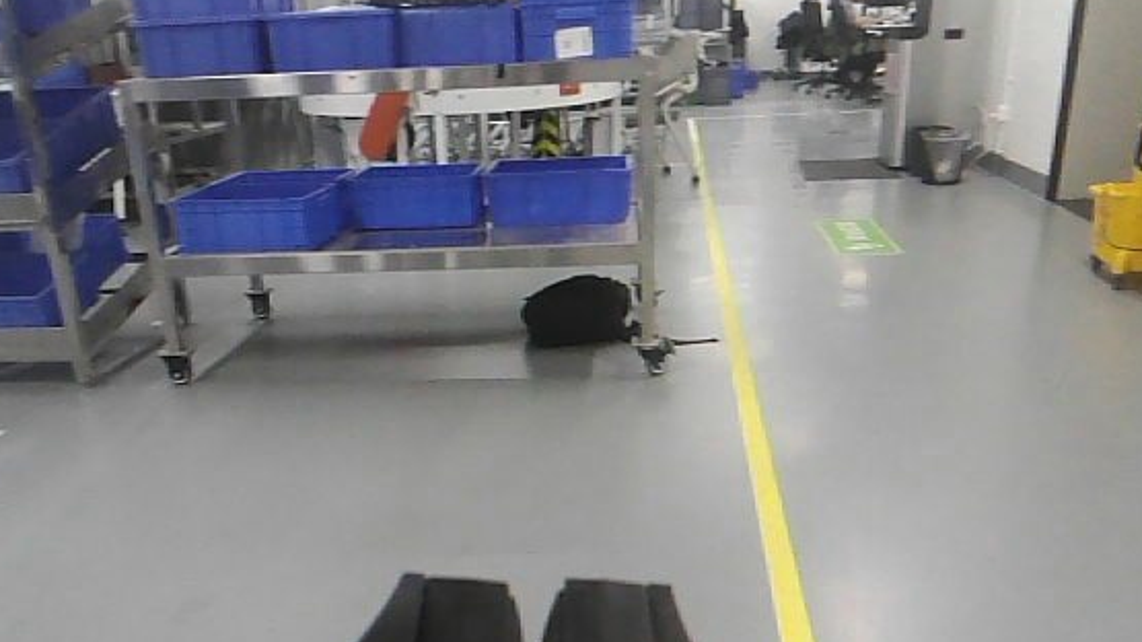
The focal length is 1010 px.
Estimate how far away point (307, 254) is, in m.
2.883
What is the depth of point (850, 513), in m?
2.086
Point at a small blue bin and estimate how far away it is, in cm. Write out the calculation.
Location: (250, 212)
Opposite edges: (176, 214), (344, 209)
Span in pixels = sqrt((344 - 176)^2 + (214 - 209)^2) = 168 px
Real span ≈ 49.9 cm
Depth = focal length * real span / span in pixels = 1010 * 49.9 / 168 = 300.0 cm
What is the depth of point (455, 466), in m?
2.380
